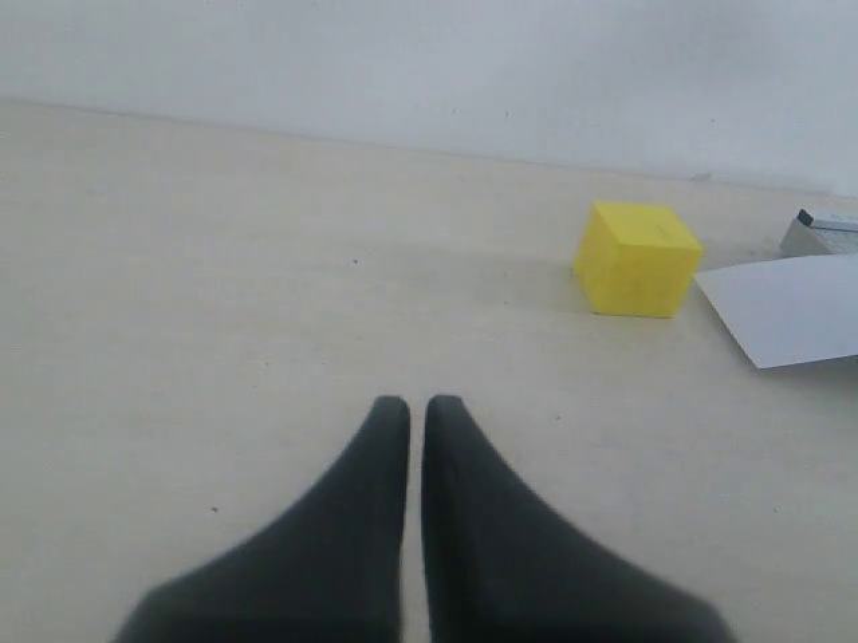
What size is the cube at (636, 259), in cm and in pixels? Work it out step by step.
Physical size ≈ 9.0 cm
Edge pixels: (576, 256), (698, 263)
Size in the image = √((698 − 576)² + (263 − 256)²) = 122 px
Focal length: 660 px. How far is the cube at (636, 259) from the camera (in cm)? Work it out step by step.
Depth = focal length × physical size ÷ size in the image = 660 × 9.0 ÷ 122 = 48.7 cm
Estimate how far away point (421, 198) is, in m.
0.599
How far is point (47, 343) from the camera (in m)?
0.378
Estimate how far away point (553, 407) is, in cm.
38.7
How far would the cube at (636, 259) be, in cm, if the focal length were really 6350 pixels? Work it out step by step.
Depth = focal length × physical size ÷ size in the image = 6350 × 9.0 ÷ 122 = 468.4 cm
